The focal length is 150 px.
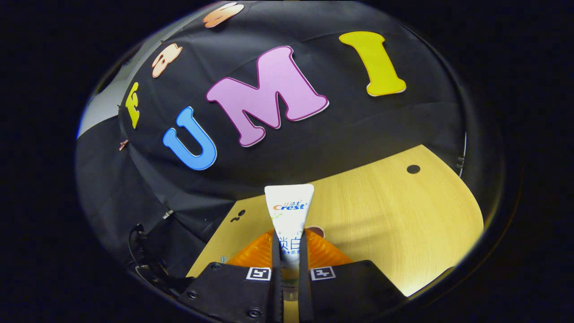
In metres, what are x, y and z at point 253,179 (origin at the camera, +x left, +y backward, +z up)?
(0.162, -0.676, -0.076)

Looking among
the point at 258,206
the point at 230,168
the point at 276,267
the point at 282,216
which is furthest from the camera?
the point at 258,206

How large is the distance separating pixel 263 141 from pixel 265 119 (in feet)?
0.327

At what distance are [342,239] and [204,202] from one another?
88.1 centimetres

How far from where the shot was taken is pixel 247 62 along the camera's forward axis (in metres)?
0.337

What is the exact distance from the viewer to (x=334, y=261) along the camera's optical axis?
3.02 inches

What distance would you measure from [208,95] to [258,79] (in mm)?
199

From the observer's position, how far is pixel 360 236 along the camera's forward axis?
30.5cm

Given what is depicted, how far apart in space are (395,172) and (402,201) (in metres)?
0.152

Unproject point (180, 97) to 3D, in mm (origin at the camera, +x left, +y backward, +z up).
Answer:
(438, -403, 315)

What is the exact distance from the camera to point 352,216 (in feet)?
1.262

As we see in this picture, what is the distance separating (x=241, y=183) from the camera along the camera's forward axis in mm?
714

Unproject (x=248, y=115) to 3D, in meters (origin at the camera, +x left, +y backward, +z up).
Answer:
(0.135, -0.460, 0.194)

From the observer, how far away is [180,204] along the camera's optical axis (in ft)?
2.592

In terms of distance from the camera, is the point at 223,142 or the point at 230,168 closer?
the point at 223,142

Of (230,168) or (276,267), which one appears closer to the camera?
(276,267)

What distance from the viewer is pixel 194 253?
0.729 m

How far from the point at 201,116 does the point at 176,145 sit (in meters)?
0.246

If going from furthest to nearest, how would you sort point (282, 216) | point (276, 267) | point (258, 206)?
point (258, 206)
point (282, 216)
point (276, 267)

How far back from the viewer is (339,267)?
6.4 cm

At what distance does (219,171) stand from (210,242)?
0.468 meters

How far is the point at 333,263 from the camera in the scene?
7.4 centimetres

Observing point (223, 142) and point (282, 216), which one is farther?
point (223, 142)
